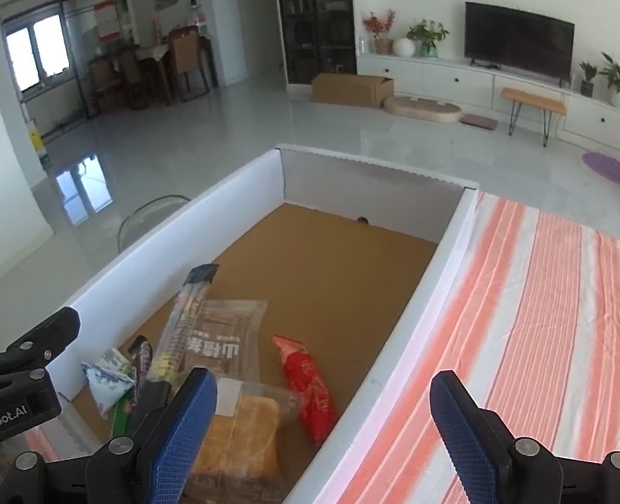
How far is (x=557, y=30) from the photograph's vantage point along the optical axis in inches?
68.43

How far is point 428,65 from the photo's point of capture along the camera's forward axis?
2.44 meters

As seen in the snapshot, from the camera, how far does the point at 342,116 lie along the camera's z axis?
8.494ft

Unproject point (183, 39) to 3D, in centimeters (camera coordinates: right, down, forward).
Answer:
(-141.6, -239.5, 326.7)

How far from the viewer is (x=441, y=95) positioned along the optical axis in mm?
2513

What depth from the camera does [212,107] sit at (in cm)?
328.0

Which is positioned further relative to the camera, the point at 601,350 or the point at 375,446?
the point at 601,350

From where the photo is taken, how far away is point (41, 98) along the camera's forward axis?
338.2 cm

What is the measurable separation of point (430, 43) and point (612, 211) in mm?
1922

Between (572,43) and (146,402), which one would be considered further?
(572,43)

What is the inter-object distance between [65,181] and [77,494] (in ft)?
10.41

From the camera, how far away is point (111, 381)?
29.9cm

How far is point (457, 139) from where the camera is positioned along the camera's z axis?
211.1 centimetres

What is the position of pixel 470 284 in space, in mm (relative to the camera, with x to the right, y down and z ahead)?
(194, 37, 396)

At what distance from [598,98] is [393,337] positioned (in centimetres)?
286.5

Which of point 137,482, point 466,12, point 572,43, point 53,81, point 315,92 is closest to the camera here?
point 137,482

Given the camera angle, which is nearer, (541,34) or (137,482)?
(137,482)

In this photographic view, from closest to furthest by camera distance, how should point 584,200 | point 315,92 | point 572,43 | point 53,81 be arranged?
point 584,200, point 572,43, point 315,92, point 53,81

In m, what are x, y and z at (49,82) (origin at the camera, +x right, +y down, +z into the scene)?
(-3.481, -2.349, 3.386)

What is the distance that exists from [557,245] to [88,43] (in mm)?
5579

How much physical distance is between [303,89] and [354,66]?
2.020 ft

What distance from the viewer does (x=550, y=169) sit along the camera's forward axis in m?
1.77

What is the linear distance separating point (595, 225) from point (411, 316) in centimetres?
170.8
